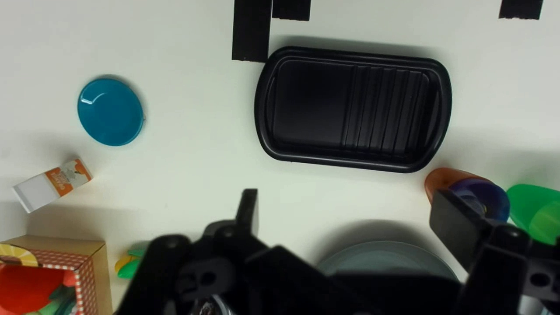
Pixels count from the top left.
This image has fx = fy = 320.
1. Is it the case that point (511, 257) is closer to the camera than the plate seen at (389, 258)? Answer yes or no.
Yes.
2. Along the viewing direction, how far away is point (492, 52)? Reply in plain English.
Approximately 41.8 centimeters.
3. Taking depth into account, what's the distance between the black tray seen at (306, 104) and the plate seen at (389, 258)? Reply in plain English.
Close to 27.5 centimeters.
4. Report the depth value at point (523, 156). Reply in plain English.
Close to 45.3 centimeters.
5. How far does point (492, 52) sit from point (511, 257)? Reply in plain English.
Looks like 42.0 centimeters.
